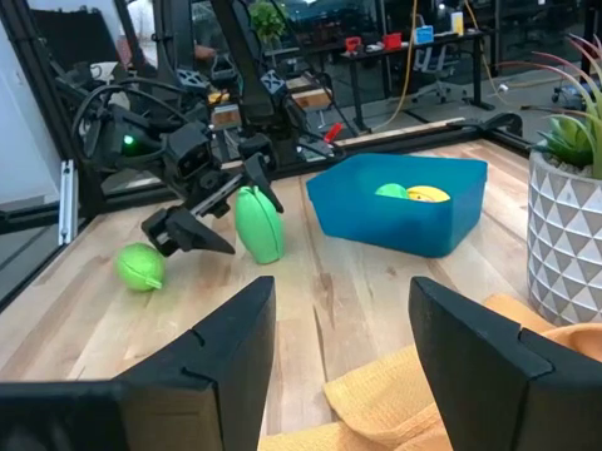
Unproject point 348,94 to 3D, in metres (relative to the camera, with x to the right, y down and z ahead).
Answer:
(0.516, -1.429, 4.433)

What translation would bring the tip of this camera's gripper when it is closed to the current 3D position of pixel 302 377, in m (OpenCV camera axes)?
(-0.012, 0.097, 0.200)

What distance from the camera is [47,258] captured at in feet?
2.020

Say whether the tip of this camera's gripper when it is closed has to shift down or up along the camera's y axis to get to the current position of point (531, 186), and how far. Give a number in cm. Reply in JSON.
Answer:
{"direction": "up", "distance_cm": 4.7}

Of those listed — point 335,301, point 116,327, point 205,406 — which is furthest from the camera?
point 116,327

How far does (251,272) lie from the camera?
1.528ft

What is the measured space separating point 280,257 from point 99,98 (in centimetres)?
27.8

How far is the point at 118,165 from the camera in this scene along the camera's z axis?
18.38 inches

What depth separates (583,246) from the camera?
250 millimetres

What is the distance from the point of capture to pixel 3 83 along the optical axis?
344.5cm

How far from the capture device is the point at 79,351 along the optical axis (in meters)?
0.389

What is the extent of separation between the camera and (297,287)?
1.375 ft

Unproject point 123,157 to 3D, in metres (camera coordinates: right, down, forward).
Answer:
(-0.200, -0.077, 0.464)

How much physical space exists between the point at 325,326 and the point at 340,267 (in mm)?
94

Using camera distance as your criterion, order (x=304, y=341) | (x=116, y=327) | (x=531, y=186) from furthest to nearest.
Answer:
1. (x=116, y=327)
2. (x=304, y=341)
3. (x=531, y=186)

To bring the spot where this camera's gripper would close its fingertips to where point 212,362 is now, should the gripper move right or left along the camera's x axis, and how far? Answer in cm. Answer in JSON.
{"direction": "left", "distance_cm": 2.8}

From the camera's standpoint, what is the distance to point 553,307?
291 millimetres

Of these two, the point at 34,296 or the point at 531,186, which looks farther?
the point at 34,296

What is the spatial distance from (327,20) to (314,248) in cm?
409.9

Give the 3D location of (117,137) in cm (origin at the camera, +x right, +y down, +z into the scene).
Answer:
(-20.2, -9.7, 45.4)

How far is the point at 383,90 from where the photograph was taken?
4.518 meters

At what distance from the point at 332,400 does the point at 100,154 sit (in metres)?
0.365

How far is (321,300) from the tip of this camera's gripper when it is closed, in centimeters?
29.0

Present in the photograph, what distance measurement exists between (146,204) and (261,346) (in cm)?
73.1

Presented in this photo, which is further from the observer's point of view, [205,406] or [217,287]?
[217,287]

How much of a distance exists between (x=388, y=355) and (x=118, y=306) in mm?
303

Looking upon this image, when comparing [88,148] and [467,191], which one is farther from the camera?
[88,148]
